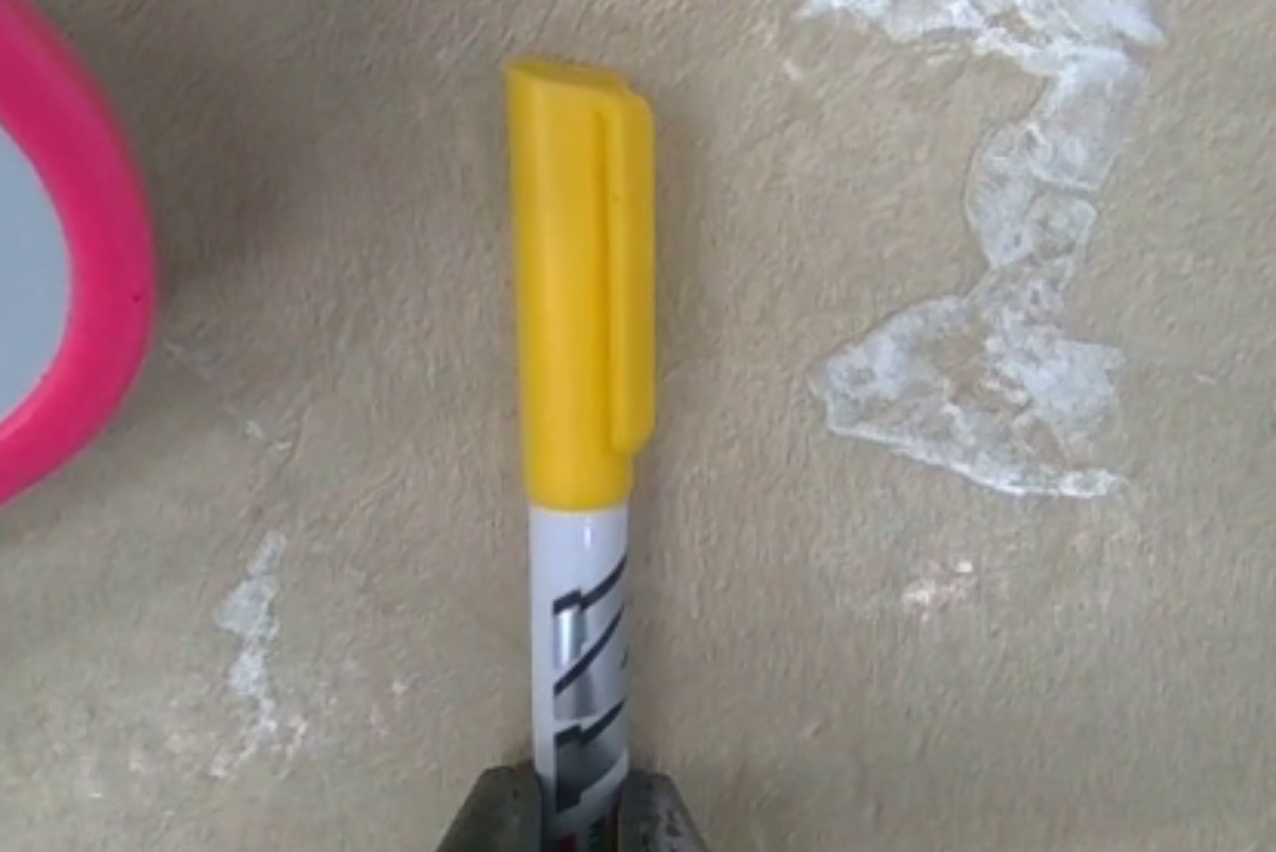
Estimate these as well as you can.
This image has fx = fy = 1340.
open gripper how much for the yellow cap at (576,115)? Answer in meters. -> 0.012 m
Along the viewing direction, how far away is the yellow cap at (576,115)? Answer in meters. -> 0.117 m
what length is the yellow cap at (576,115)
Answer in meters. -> 0.040 m
